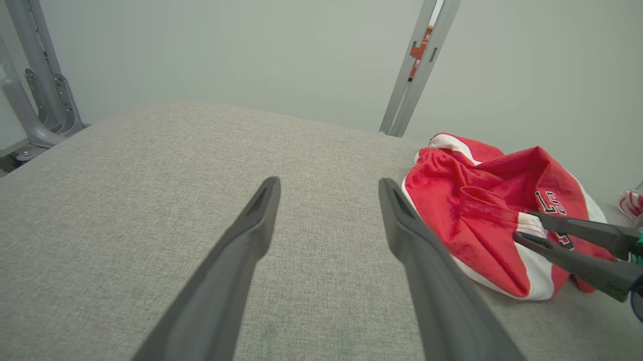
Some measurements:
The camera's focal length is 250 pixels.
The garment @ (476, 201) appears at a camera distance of 249mm.
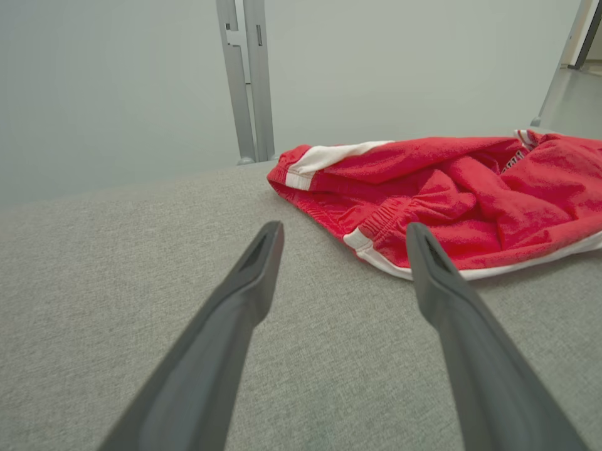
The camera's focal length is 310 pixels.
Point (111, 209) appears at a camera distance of 315mm.
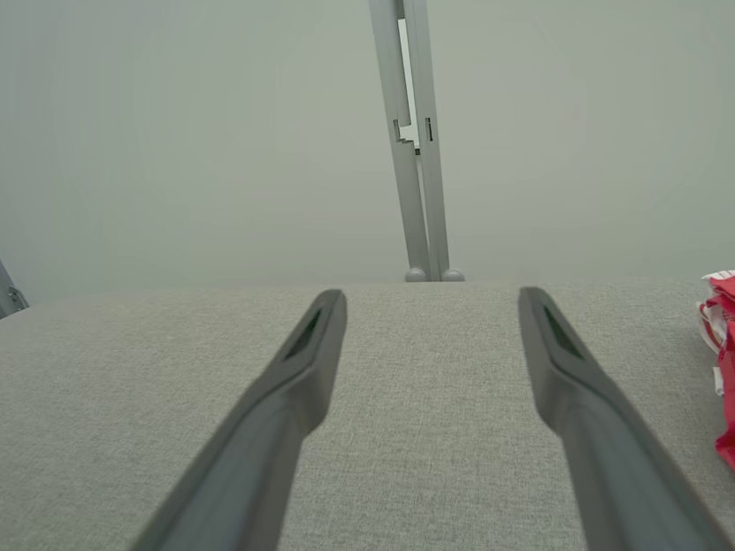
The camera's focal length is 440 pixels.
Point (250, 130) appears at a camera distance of 774mm.
